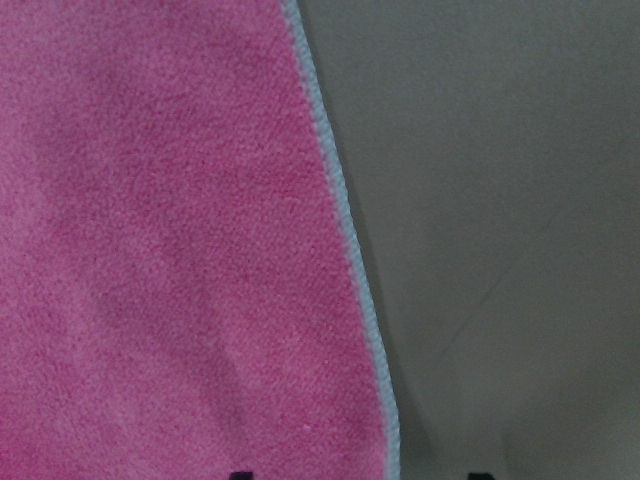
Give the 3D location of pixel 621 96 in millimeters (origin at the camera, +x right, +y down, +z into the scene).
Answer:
(87, -41, 133)

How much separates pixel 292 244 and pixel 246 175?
0.028 metres

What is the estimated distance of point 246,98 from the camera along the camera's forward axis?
0.501ft

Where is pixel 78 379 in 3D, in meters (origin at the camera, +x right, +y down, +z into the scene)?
(-0.095, 0.055, 0.180)

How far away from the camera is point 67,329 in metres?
0.179

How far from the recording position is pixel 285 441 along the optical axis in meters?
0.166

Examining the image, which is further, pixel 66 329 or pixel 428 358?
pixel 66 329

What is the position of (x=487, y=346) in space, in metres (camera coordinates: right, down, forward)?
(0.055, 0.035, 0.151)

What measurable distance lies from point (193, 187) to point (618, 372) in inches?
5.94

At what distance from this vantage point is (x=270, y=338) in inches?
6.38

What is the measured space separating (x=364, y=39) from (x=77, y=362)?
0.159 metres

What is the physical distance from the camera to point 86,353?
0.178 metres

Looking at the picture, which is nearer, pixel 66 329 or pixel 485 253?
pixel 485 253

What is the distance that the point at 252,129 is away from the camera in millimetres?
154

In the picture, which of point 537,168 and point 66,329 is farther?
point 66,329

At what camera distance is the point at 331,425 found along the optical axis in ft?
0.531

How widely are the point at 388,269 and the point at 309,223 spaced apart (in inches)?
1.20

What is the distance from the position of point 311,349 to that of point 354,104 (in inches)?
3.29

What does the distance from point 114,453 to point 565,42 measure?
214 mm

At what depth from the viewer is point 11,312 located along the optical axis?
7.19 inches

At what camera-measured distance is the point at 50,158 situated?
0.171 meters
